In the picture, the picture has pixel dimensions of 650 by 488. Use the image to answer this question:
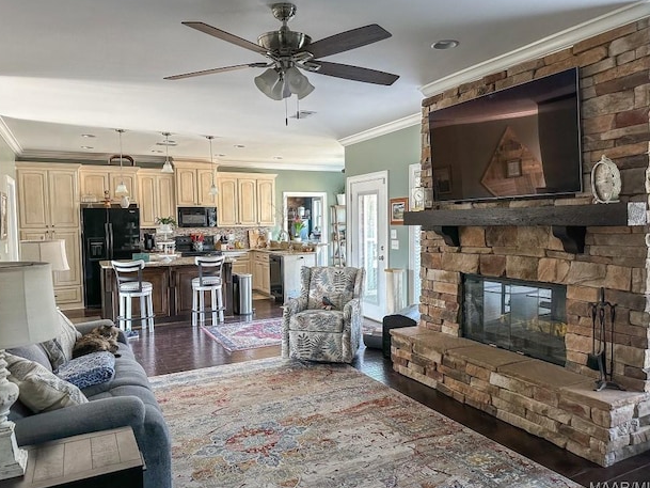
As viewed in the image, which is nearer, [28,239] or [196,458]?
[196,458]

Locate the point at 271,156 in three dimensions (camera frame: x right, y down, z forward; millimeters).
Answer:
(-1037, -1700, 9152)

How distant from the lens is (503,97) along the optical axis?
364 centimetres

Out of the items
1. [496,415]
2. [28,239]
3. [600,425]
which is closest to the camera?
[600,425]

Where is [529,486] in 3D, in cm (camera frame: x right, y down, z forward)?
(114, 135, 260)

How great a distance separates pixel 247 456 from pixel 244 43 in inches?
97.3

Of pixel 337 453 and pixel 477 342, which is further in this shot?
pixel 477 342

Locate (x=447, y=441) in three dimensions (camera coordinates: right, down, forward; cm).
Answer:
(82, 133, 315)

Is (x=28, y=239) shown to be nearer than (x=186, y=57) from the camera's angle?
No

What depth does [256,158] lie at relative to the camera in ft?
30.8

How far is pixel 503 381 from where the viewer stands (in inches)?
136

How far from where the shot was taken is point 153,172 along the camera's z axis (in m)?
8.73

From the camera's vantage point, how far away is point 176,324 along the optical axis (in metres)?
6.76

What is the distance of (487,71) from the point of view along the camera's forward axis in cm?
395

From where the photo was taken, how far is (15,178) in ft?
24.6

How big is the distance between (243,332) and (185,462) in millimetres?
3279

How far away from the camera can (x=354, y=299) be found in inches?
201

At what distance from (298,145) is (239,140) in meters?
1.06

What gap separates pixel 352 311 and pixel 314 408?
1.33 m

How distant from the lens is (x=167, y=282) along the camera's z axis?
687cm

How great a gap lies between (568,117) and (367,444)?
259 centimetres

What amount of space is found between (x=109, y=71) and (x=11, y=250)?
410 centimetres

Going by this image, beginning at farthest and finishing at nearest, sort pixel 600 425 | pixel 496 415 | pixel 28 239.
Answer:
pixel 28 239, pixel 496 415, pixel 600 425
